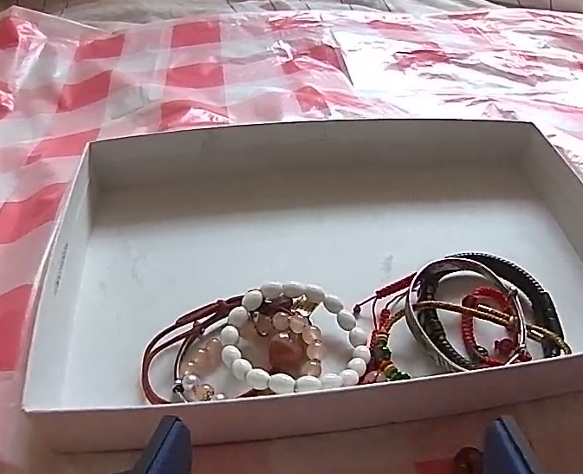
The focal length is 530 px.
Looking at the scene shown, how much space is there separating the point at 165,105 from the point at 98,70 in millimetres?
147

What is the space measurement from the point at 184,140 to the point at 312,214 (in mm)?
90

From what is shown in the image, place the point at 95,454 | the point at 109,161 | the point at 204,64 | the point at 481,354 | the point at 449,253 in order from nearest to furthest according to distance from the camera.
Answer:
the point at 95,454, the point at 481,354, the point at 449,253, the point at 109,161, the point at 204,64

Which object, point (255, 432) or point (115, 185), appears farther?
point (115, 185)

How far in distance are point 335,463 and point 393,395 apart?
3.6cm

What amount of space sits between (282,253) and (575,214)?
178mm

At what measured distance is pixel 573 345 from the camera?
0.240m

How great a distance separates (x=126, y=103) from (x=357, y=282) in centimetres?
29.8

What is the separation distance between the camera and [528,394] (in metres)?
0.212

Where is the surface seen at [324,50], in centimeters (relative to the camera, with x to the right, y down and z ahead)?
(3.1, -19.3, 52.8)

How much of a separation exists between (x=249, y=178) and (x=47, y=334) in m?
0.162

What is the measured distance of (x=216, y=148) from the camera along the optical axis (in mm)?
321

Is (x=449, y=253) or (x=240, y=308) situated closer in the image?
(x=240, y=308)

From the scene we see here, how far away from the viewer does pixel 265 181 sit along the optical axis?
0.330 metres

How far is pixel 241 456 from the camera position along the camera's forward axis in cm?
19.7

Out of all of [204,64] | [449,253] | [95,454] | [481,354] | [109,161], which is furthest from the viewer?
[204,64]

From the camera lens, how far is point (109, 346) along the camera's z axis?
24.1cm

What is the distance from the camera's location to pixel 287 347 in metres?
0.225

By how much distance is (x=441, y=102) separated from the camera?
1.413 feet

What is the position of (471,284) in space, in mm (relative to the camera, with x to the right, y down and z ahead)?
(94, 24, 267)

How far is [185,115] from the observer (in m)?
0.415

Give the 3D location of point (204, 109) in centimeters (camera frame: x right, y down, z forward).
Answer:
(-7.1, -10.4, 42.5)

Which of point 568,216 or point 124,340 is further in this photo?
point 568,216
